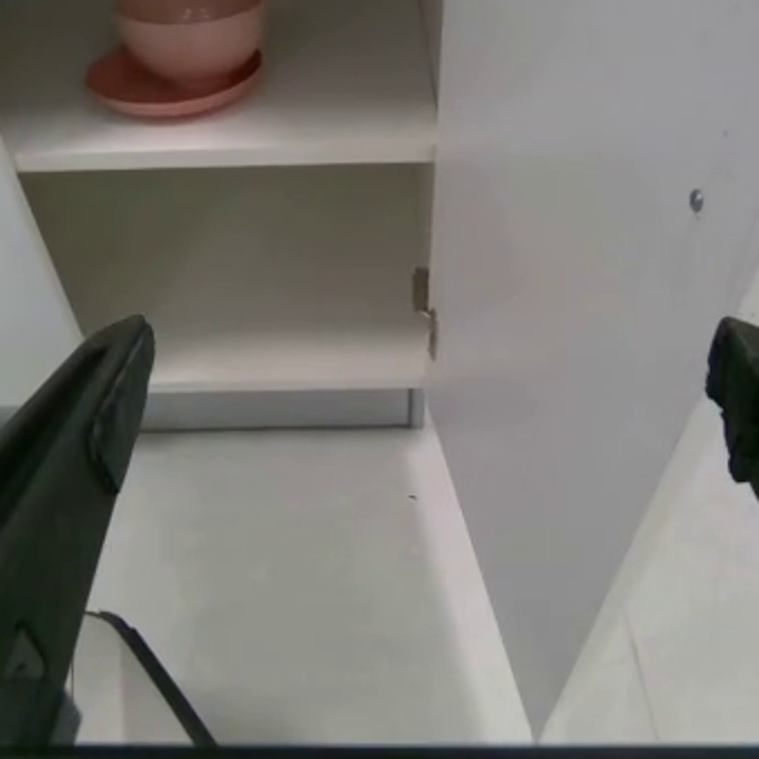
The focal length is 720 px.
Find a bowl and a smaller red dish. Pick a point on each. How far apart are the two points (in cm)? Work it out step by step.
Bowl: at (177, 3), depth ≈ 71.7 cm
Smaller red dish: at (128, 88), depth ≈ 67.4 cm
Gap across the image ≈ 10.9 cm
Depth gap = 71.7 − 67.4 = 4.3 cm
Distance = √(gap across the image² + depth gap²) = √(10.9² + 4.3²) = 11.7 cm
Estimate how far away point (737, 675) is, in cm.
72.8
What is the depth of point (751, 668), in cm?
73.1
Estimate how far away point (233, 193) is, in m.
1.008
